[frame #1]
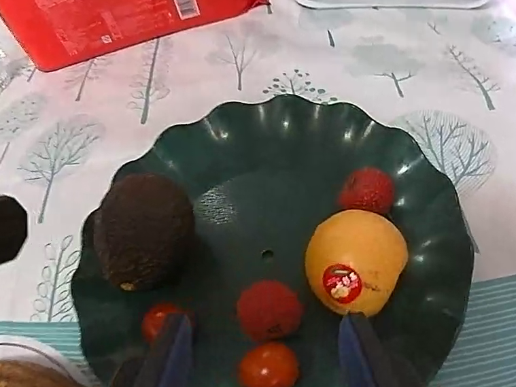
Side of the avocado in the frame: left.
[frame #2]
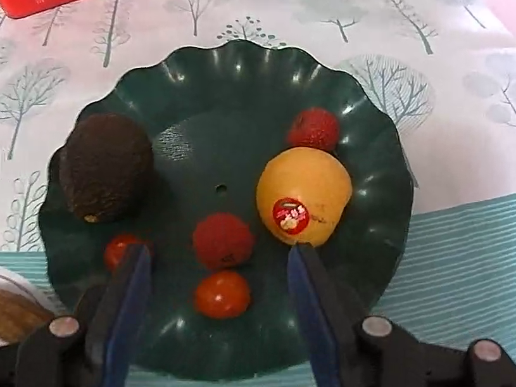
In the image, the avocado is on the left.
